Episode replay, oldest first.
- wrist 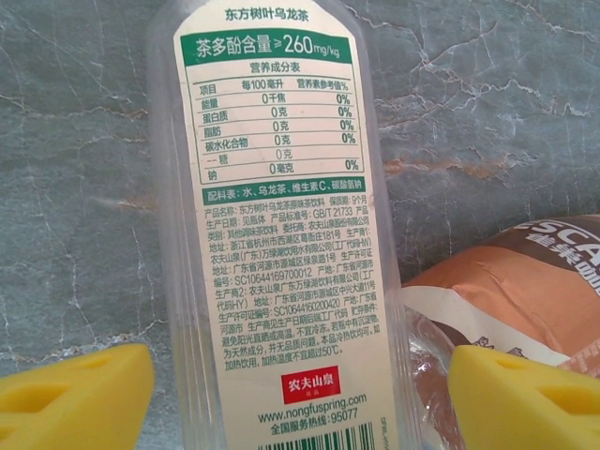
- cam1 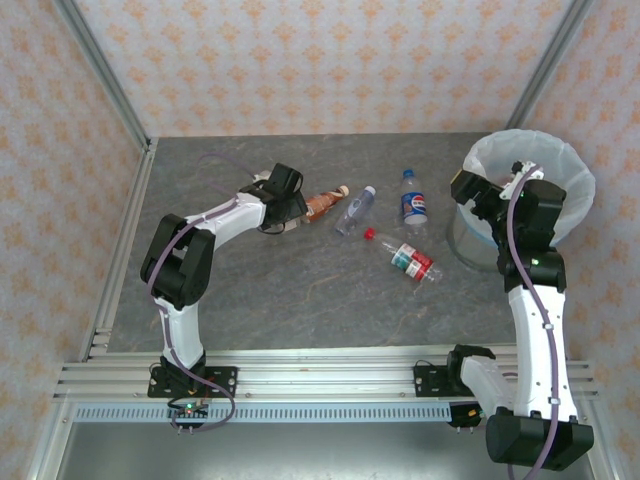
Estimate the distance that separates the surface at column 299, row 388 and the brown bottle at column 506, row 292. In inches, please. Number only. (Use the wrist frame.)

2.8

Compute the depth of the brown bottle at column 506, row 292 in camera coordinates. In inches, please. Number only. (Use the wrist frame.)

4.3

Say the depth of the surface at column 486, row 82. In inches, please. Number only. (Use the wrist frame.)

6.8

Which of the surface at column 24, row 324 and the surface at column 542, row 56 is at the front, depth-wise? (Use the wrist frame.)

surface at column 24, row 324

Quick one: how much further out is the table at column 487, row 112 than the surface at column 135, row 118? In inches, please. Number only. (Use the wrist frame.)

1.5

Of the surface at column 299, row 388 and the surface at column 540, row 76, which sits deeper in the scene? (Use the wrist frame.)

surface at column 540, row 76

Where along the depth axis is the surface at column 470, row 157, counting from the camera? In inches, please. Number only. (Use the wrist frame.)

6.6

